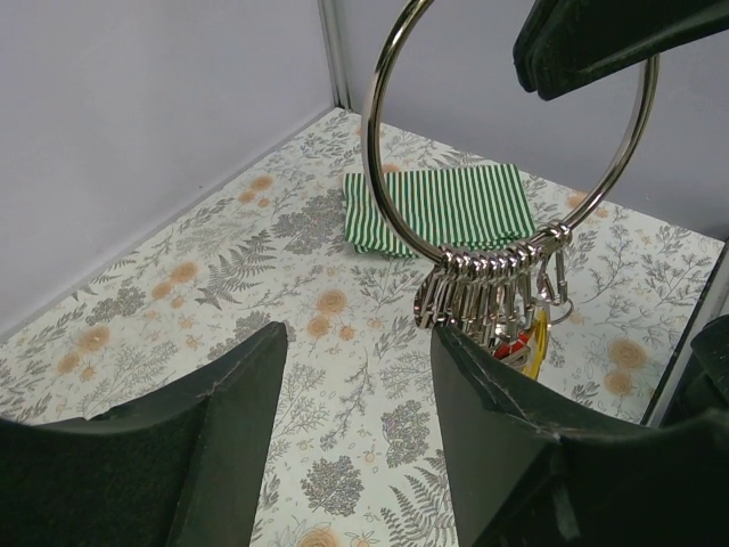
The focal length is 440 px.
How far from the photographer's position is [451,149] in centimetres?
78.1

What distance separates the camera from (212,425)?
0.261ft

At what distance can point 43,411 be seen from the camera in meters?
0.531

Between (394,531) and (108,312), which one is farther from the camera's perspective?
(108,312)

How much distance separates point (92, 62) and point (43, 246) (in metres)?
0.267

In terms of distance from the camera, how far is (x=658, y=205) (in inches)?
26.19

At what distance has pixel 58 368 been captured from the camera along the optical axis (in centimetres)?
57.1

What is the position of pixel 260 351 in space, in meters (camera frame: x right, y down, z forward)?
(-0.028, 0.019, 0.114)

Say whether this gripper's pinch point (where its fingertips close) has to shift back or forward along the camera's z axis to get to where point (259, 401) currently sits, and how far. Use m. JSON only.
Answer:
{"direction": "back", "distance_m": 0.037}

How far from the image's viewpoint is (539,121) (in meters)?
0.703

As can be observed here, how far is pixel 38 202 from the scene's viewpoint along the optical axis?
601mm

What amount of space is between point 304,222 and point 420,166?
0.737 feet

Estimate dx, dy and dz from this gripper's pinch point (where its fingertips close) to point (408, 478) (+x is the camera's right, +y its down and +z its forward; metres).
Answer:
(0.045, 0.178, 0.289)

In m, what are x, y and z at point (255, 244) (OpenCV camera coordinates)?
(-0.171, -0.054, 0.680)

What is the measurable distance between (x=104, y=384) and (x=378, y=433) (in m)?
0.350

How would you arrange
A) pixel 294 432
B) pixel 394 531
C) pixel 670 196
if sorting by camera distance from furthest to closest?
pixel 670 196 > pixel 294 432 > pixel 394 531

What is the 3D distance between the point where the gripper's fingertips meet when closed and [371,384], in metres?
0.373

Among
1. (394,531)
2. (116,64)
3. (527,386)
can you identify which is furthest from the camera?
(116,64)

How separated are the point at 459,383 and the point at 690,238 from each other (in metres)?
0.643

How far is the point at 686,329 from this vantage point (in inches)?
20.04

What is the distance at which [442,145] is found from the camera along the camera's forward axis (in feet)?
2.596

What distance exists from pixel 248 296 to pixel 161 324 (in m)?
0.123

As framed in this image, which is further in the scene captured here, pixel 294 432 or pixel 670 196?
pixel 670 196

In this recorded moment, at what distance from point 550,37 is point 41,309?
76.0 cm

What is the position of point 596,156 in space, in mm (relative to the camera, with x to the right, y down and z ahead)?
(355, -191, 681)

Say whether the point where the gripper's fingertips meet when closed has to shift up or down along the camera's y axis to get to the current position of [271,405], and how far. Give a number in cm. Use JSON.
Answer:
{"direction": "down", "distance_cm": 1.8}

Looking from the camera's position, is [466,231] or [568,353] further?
[466,231]
